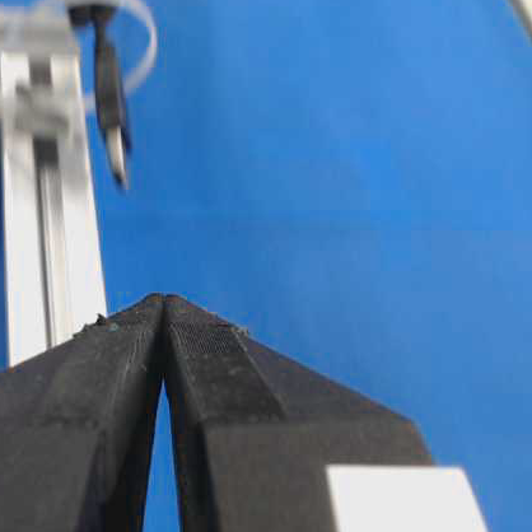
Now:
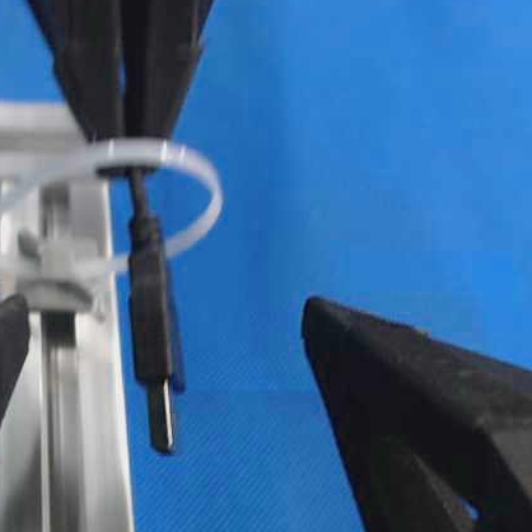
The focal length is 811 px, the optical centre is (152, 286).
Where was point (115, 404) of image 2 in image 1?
[87, 192]
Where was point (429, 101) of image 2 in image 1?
[327, 38]
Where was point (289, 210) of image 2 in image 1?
[217, 105]
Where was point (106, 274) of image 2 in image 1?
[78, 110]
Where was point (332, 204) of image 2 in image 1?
[251, 102]
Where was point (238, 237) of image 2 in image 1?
[178, 120]
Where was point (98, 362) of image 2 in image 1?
[74, 167]
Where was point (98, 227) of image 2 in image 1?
[72, 86]
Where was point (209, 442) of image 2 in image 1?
[157, 245]
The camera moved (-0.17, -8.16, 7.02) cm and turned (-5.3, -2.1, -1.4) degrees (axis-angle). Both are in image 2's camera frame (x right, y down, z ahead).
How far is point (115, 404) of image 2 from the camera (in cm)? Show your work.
Same point in image 1: (87, 192)
Lens distortion: small
Without the rotation = (87, 192) rotated by (5.3, 2.1, 1.4) degrees = (119, 114)
Parallax in y = 114 - 404 = -290 px
Pixels from centre = 114 - 286 = -172 px
Depth = (focal length · move down - pixels from centre · move ahead) / parallax = (811 · (-8.16) - (-172) · 7.02) / (-290) = (-6617.76 - (-1207.44)) / (-290) = -5410.32 / (-290) = 18.7 cm
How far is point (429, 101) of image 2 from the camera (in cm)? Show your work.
Same point in image 1: (327, 38)
Lens distortion: small
Without the rotation = (327, 38) rotated by (5.3, 2.1, 1.4) degrees = (372, -44)
Parallax in y = -44 - 101 = -145 px
Pixels from centre = -44 - 286 = -330 px
Depth = (focal length · move down - pixels from centre · move ahead) / parallax = (811 · (-8.16) - (-330) · 7.02) / (-145) = (-6617.76 - (-2316.6)) / (-145) = -4301.16 / (-145) = 29.7 cm
